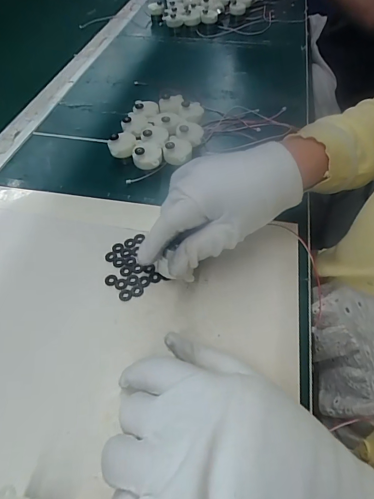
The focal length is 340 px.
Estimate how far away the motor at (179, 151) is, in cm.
38.2
